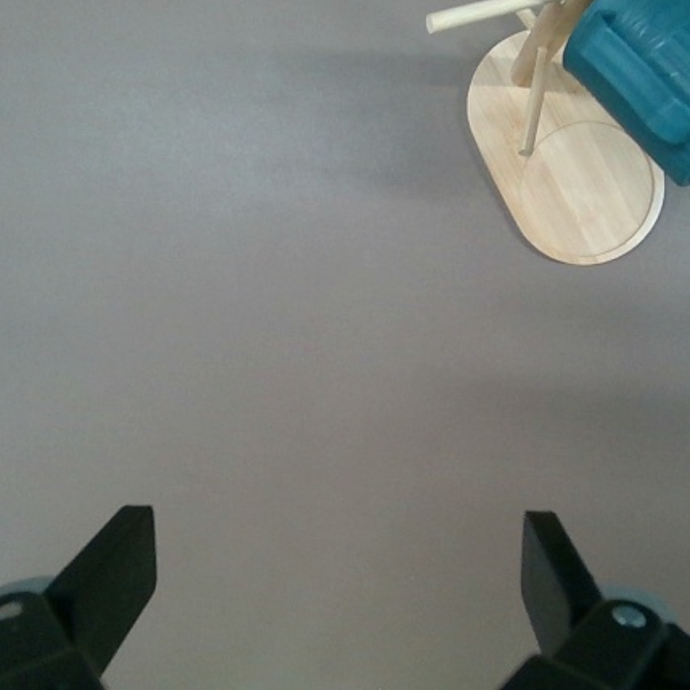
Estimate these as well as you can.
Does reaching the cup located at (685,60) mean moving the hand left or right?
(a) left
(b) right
(b) right
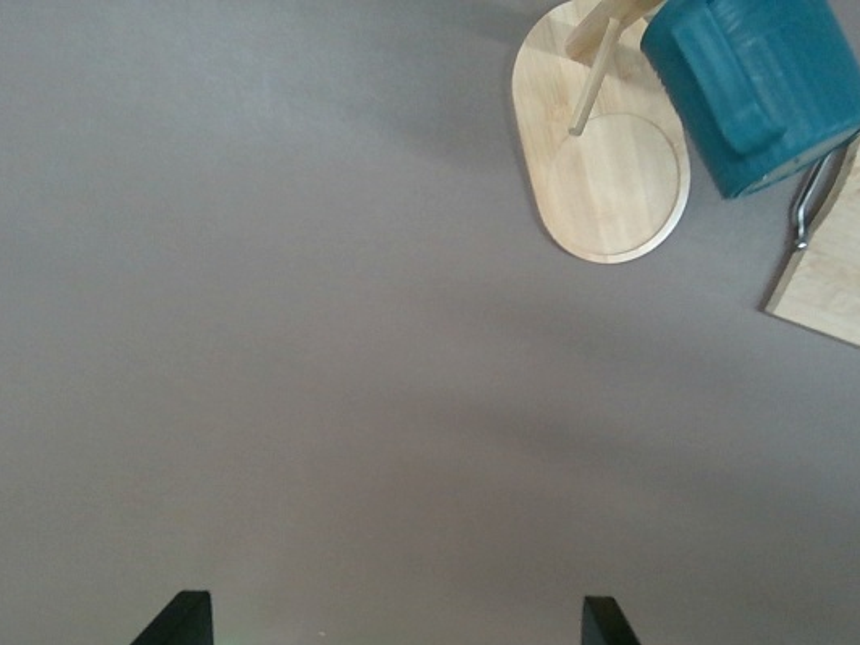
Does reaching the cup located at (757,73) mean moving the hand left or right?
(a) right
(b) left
(a) right
